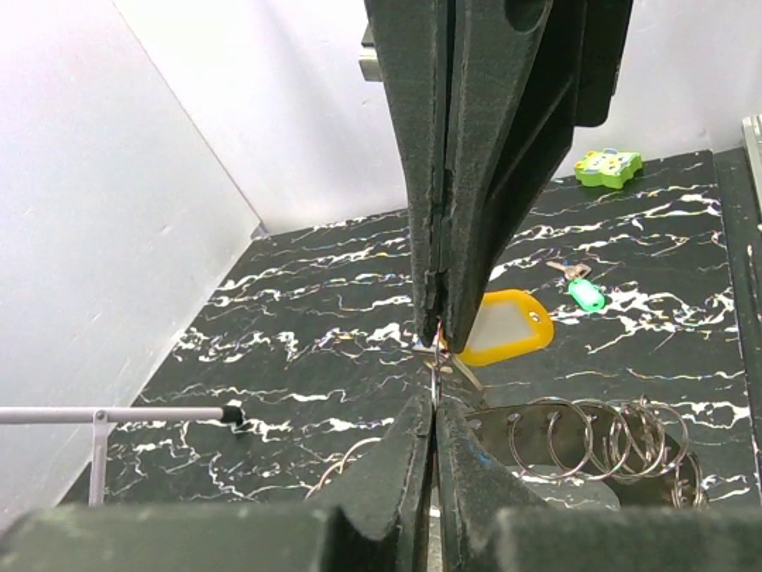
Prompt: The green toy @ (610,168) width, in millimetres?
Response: Roughly 72 millimetres

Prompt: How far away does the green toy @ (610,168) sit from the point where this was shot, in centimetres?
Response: Roughly 65.4 centimetres

